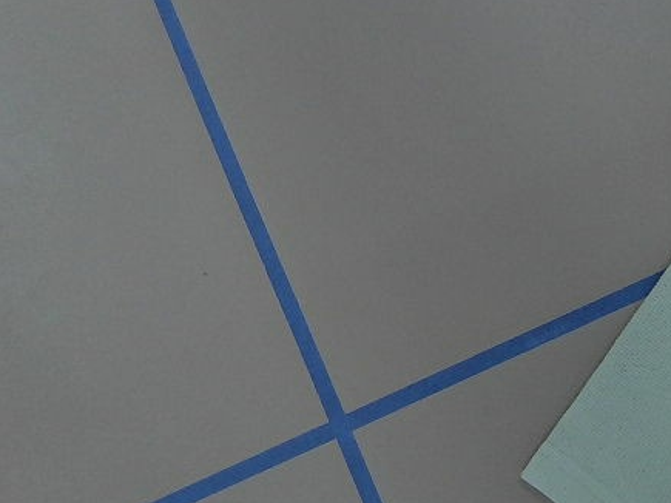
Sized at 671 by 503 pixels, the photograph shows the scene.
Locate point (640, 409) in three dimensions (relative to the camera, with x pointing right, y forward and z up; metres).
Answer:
(0.169, 0.387, -0.088)

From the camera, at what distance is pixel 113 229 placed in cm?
44.6

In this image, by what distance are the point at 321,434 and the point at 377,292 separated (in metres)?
0.087

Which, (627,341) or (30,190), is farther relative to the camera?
(30,190)

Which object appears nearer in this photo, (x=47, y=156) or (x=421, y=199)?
(x=421, y=199)

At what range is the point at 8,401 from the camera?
442 millimetres

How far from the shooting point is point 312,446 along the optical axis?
0.412 m

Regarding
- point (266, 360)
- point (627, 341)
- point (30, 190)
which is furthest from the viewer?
point (30, 190)

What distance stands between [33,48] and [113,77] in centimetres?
5.8

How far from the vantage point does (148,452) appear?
426mm

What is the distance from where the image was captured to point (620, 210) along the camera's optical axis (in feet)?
1.317

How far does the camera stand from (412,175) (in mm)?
422

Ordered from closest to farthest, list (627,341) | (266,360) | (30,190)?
(627,341), (266,360), (30,190)

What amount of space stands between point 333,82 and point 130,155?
0.132 m

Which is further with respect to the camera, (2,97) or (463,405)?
(2,97)

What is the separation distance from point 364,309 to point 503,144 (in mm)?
127

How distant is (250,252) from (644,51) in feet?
0.859

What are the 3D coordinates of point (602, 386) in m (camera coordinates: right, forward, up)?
(0.149, 0.391, -0.076)

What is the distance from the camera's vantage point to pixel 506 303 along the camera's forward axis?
40.5 cm

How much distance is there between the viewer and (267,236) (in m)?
0.431

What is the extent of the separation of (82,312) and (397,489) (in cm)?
21.3

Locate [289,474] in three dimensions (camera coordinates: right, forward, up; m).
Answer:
(-0.026, 0.412, -0.126)

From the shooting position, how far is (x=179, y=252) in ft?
1.437
